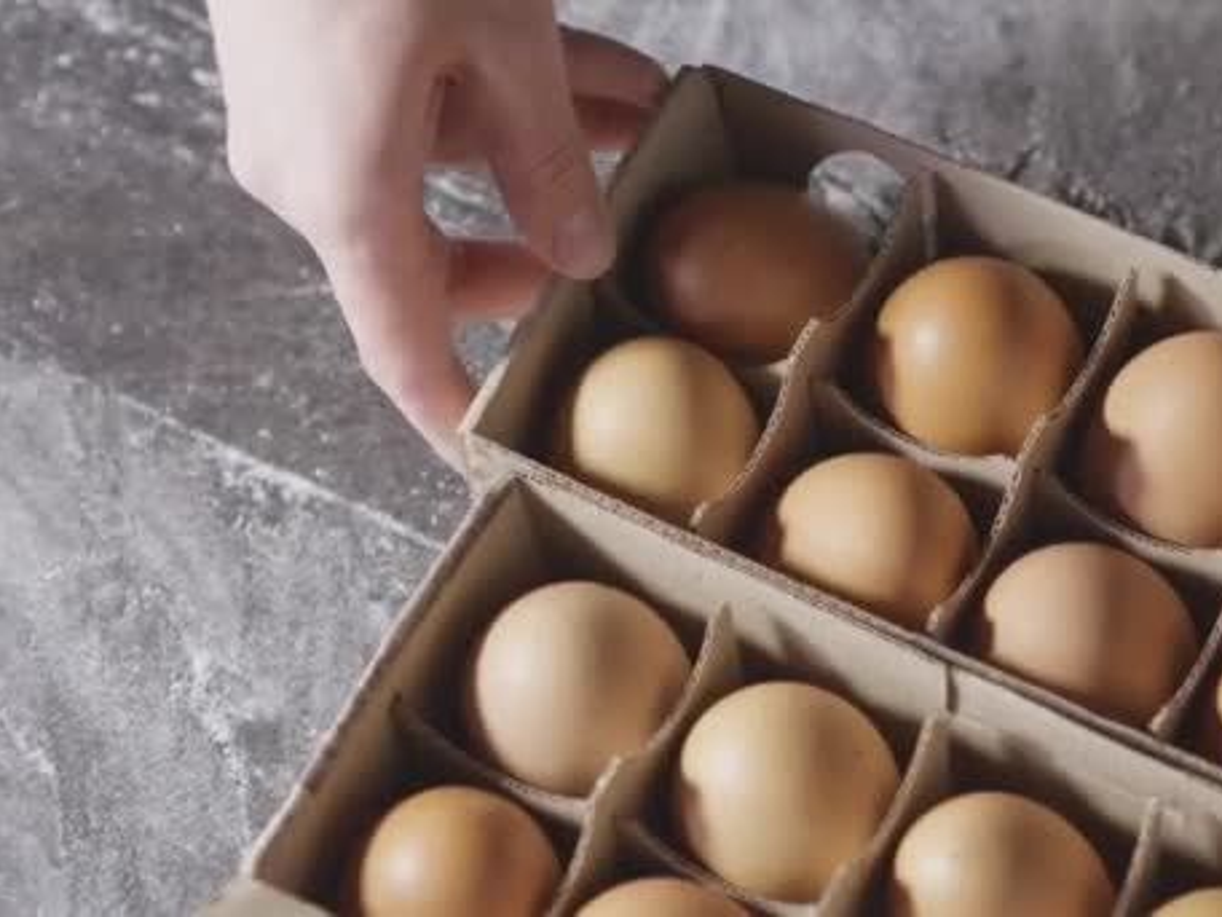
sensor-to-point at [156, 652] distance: 0.855 metres.
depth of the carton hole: 0.909 metres.
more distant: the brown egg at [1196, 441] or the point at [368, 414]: The point at [368, 414].
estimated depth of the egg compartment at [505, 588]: 0.738 metres.
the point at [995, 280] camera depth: 0.753 metres.
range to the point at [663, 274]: 0.778 metres.
